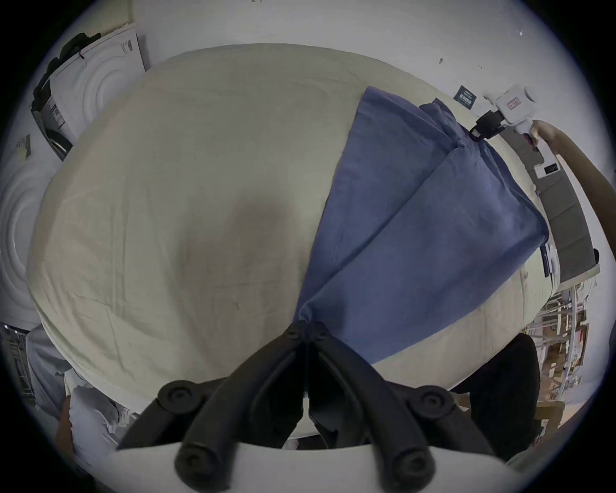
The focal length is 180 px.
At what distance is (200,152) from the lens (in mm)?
170

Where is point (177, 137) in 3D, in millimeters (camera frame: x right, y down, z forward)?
(-173, -145, 172)

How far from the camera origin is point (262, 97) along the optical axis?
0.704 ft

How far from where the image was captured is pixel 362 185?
18.2cm

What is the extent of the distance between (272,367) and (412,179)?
0.780ft

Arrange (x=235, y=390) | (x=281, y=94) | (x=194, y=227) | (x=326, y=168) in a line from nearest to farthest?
(x=235, y=390) → (x=194, y=227) → (x=326, y=168) → (x=281, y=94)

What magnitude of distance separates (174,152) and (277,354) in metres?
0.244

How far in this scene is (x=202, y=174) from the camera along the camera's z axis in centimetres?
16.4

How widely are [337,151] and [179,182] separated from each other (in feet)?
0.601

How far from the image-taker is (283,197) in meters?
0.168

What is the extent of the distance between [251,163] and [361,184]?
0.392ft

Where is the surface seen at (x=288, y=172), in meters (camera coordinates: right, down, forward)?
(-0.020, -0.077, 0.177)

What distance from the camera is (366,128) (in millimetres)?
210

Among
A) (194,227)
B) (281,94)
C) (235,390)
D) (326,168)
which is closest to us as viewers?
(235,390)

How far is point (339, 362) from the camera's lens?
68mm

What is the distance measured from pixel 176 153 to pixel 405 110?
35.5 cm

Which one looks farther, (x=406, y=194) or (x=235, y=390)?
(x=406, y=194)

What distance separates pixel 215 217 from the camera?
15.3 centimetres

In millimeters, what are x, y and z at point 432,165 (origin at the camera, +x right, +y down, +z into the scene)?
(178, -119, 206)

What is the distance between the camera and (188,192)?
157 millimetres

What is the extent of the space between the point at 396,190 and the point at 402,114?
0.175m

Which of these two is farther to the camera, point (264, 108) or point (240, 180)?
point (264, 108)

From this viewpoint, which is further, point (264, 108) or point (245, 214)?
point (264, 108)
